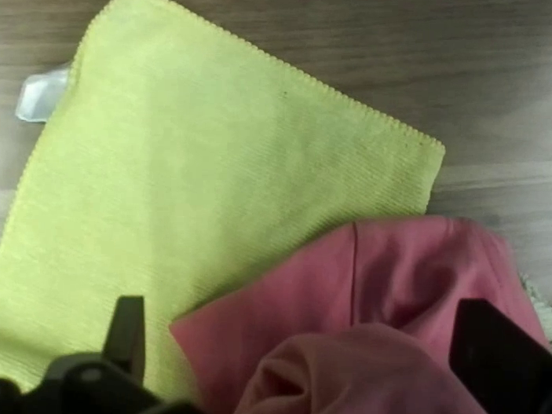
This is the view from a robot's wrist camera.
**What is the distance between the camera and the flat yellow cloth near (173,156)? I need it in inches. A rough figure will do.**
9 inches, roughly.

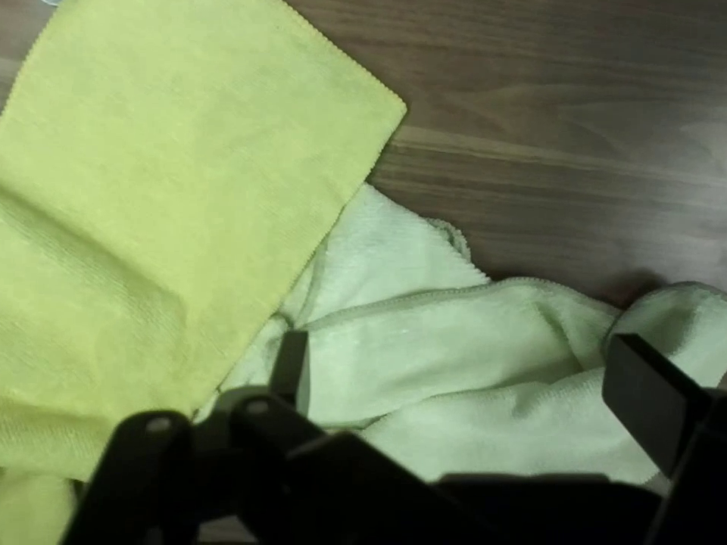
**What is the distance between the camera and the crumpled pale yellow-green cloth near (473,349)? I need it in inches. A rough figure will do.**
12 inches, roughly.

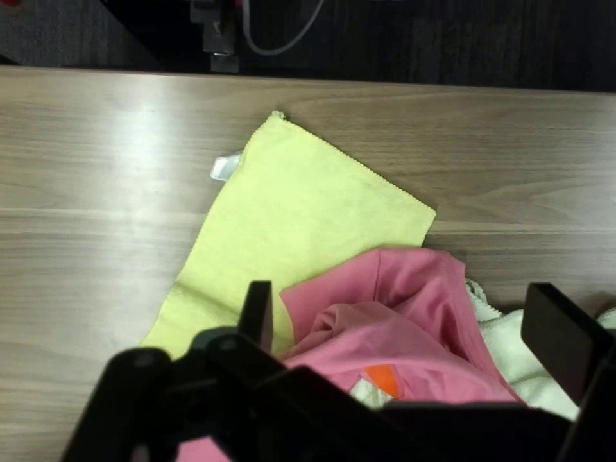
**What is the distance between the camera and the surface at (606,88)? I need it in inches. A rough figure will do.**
41 inches, roughly.

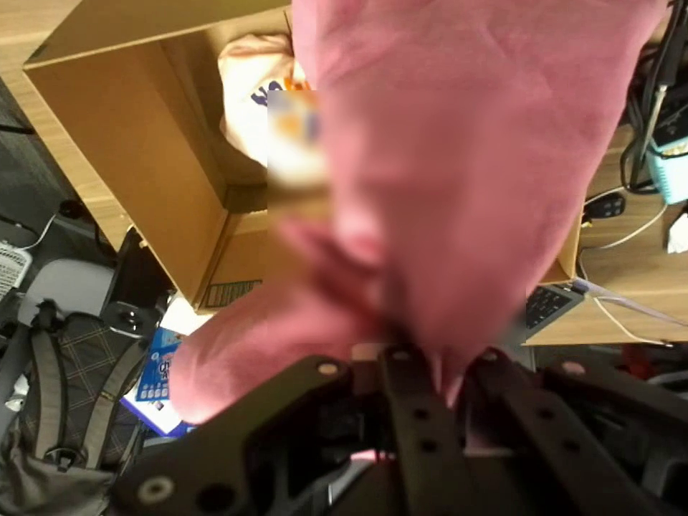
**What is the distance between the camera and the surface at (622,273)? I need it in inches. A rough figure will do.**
38 inches, roughly.

